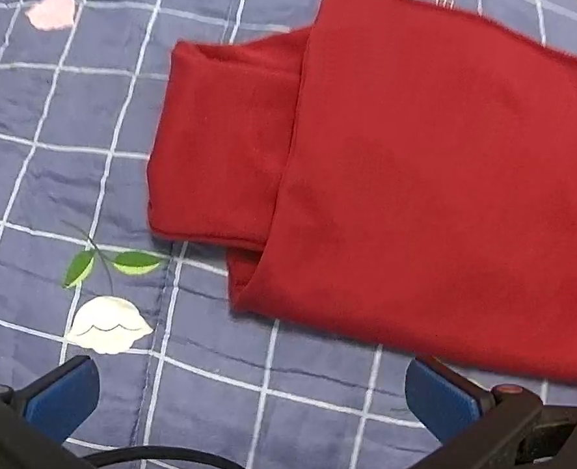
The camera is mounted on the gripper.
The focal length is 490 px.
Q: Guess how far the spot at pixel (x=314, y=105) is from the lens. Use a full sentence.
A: Seen from the camera, the spot at pixel (x=314, y=105) lies at a depth of 32.5 centimeters.
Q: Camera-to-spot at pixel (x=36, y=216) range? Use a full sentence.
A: The spot at pixel (x=36, y=216) appears at a camera distance of 30.8 centimeters.
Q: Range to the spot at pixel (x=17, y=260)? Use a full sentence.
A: The spot at pixel (x=17, y=260) is at a depth of 29.8 centimeters.
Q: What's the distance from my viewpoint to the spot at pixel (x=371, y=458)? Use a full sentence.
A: The image puts the spot at pixel (x=371, y=458) at a depth of 29.3 centimeters.
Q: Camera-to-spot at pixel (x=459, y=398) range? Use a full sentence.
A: The image puts the spot at pixel (x=459, y=398) at a depth of 10.6 centimeters.
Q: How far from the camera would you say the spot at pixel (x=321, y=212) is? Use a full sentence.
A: The spot at pixel (x=321, y=212) is at a depth of 29.9 centimeters.
